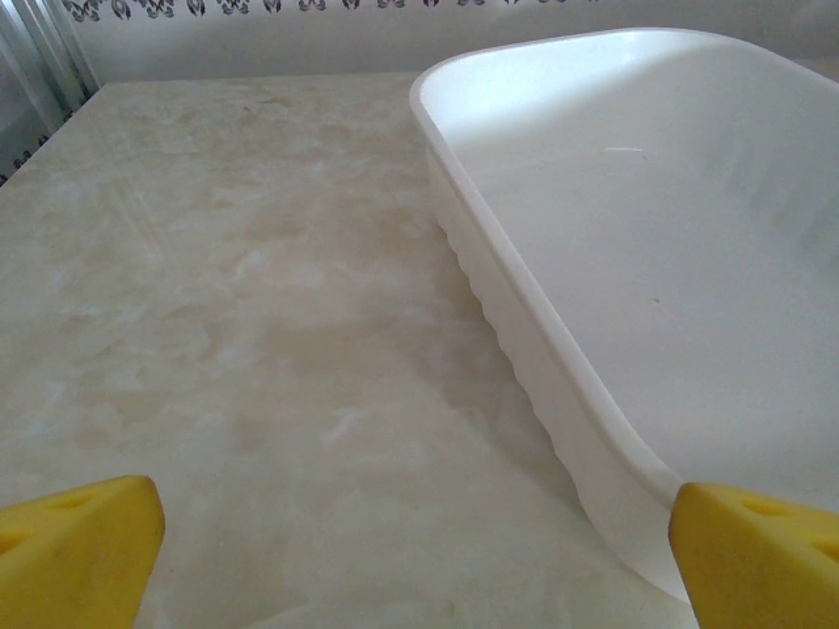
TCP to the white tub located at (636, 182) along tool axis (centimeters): 20.2
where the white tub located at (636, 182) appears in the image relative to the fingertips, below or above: above
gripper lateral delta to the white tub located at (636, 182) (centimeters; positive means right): +11.5
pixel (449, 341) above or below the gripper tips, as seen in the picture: above
